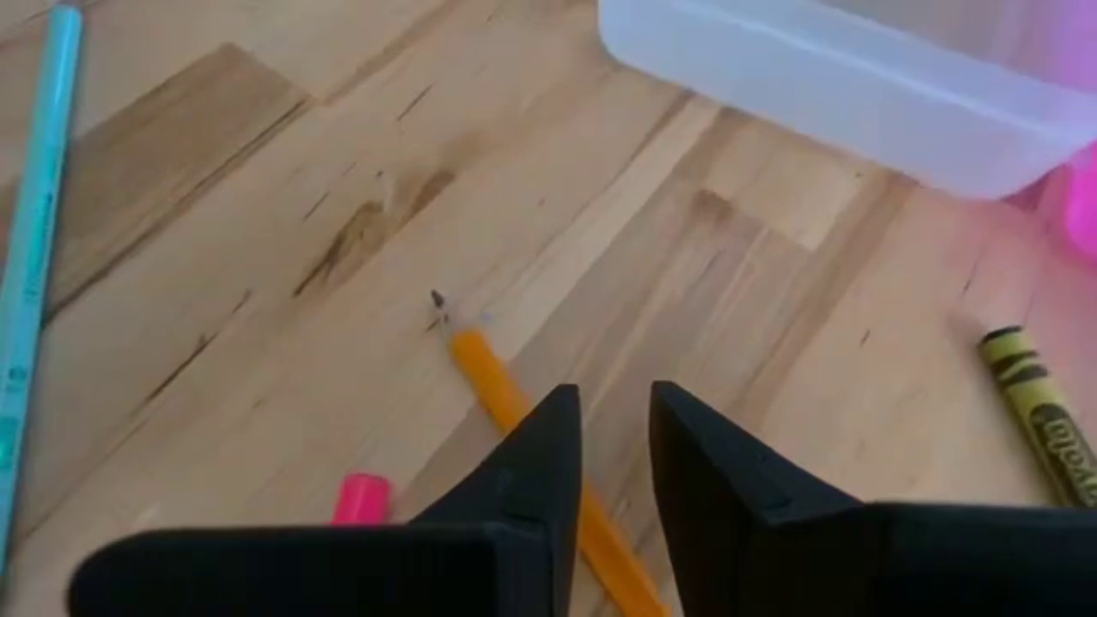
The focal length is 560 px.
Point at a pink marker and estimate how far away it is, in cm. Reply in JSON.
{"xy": [359, 497], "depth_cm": 10.8}
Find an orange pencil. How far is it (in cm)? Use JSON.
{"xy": [513, 403], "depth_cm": 11.9}
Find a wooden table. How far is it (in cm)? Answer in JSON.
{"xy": [225, 223], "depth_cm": 13.6}
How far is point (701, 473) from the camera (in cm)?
7.3
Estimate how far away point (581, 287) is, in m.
0.14
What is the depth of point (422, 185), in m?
0.14
